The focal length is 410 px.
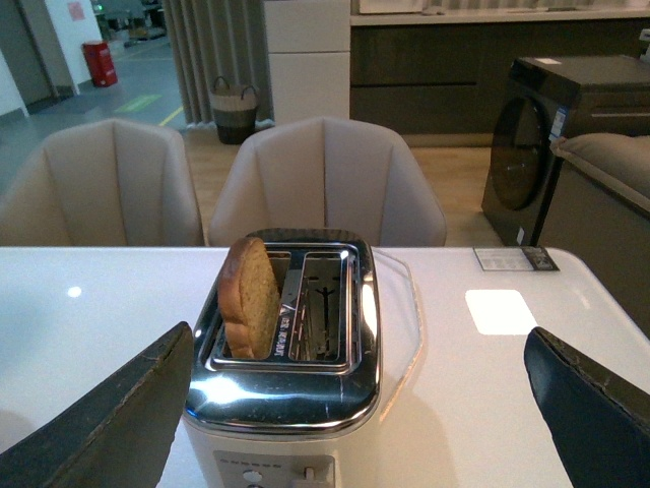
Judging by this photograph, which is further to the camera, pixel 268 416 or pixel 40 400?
pixel 40 400

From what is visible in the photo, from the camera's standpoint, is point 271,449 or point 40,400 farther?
point 40,400

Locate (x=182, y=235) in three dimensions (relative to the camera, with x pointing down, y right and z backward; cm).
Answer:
(-2.9, -30.9, -87.4)

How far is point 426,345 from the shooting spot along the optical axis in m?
0.56

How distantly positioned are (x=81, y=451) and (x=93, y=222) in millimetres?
1037

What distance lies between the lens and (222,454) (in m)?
0.27

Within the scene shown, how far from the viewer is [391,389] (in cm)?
49.3

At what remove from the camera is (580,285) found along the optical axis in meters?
0.66

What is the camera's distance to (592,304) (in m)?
0.63

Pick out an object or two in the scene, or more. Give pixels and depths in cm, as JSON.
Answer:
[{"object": "toaster", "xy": [296, 407], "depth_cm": 26.2}, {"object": "dark appliance", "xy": [569, 132], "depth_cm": 153.9}, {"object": "bread", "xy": [249, 296], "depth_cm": 32.3}]

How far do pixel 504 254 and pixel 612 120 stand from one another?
1186 millimetres

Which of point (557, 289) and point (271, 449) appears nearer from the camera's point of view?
point (271, 449)

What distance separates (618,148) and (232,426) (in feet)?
4.92

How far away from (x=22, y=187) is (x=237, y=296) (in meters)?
0.85

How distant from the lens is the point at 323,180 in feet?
3.03

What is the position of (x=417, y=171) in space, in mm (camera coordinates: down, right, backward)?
(-167, 199, -870)

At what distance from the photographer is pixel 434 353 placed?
543 millimetres

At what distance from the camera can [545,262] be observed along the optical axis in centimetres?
71.2
